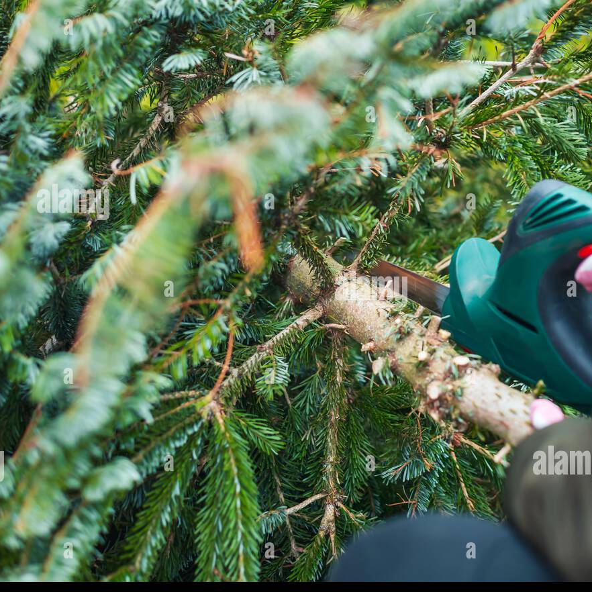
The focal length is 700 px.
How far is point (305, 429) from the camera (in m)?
0.956
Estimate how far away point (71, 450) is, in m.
0.543
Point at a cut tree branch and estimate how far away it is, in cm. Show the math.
Position in the image: (403, 347)
Edges: (292, 263), (527, 434)
Span in the image = √((527 - 292)² + (434 - 263)²) = 291 px
Physical span ≈ 32.4 cm
Distance from the camera = focal length · physical span / span in the image = 700 · 32.4 / 291 = 77.9 cm
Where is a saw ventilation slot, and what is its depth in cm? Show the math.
Position in the image: (554, 212)
Edges: (522, 224), (580, 203)
Span in the image = √((580 - 522)² + (224 - 203)²) = 62 px
Physical span ≈ 6.5 cm
Distance from the camera = focal length · physical span / span in the image = 700 · 6.5 / 62 = 73.4 cm
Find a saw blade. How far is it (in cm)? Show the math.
Position in the image: (413, 285)
Edges: (374, 266), (444, 301)
Span in the image = √((444 - 374)² + (301 - 266)²) = 78 px
Physical span ≈ 10.2 cm
Distance from the camera = focal length · physical span / span in the image = 700 · 10.2 / 78 = 91.5 cm
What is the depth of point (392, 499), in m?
1.011
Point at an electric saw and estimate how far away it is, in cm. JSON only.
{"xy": [536, 295], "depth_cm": 75.5}
